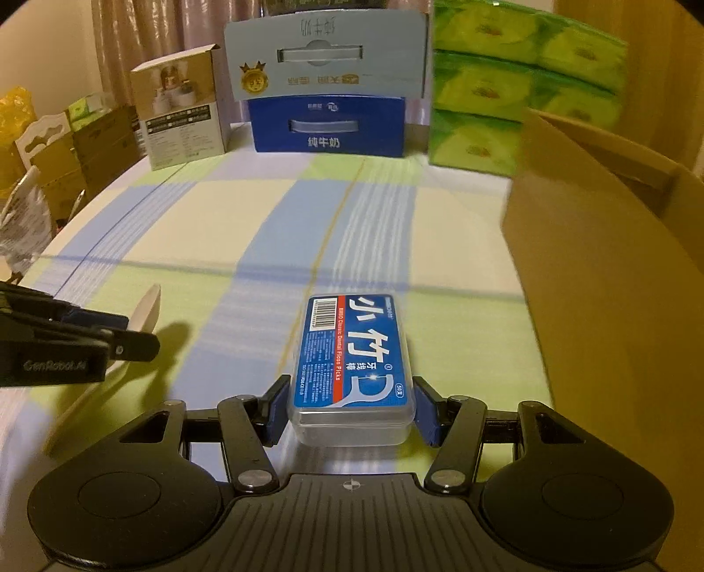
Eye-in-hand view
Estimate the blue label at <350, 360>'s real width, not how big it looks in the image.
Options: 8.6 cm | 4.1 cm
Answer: 4.1 cm
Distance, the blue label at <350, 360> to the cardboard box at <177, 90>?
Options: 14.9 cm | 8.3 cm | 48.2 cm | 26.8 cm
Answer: 48.2 cm
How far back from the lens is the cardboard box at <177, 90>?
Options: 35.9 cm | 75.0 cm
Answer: 35.9 cm
